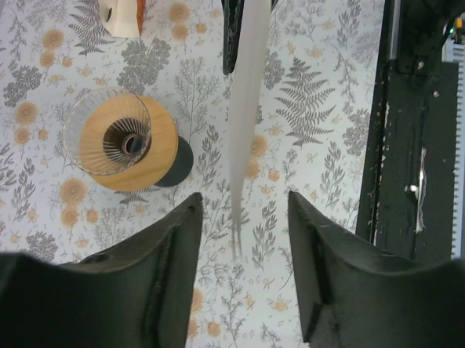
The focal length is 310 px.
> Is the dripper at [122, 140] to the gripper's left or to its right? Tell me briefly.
left
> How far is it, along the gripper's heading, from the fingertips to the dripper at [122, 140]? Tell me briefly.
Around 19.0 cm to go.
